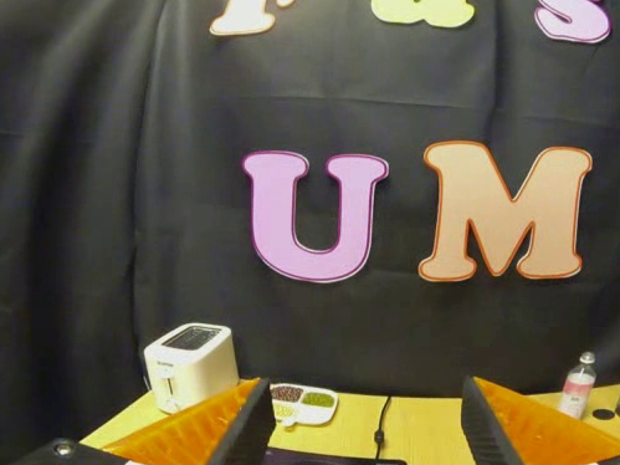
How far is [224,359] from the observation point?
30.94 inches

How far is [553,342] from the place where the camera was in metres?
0.735

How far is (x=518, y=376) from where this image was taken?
2.506 ft

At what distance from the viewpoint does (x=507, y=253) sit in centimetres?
72.5

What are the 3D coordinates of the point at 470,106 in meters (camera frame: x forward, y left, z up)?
(0.724, -0.322, 0.292)

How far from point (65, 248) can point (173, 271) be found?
271 mm

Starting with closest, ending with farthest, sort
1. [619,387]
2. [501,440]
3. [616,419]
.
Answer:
1. [501,440]
2. [616,419]
3. [619,387]

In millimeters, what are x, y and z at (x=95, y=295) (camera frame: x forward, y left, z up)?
(811, 498, -169)

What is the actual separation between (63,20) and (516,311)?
1233 mm

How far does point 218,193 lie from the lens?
0.876 meters

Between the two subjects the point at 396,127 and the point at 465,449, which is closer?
the point at 465,449

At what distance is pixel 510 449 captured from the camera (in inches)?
3.35

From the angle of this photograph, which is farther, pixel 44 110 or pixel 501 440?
pixel 44 110

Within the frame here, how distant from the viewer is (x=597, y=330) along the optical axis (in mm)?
706

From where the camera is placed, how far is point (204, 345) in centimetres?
74.1

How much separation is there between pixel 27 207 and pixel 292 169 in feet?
1.860

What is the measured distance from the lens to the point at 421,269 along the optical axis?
774mm

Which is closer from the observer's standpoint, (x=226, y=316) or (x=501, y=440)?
(x=501, y=440)

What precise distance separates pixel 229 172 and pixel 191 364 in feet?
1.537

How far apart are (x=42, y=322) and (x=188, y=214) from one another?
1.447 feet

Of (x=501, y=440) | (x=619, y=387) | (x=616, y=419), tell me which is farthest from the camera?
(x=619, y=387)

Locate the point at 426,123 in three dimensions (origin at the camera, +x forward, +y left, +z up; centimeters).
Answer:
(75.1, -23.3, 25.0)

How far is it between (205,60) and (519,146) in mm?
768
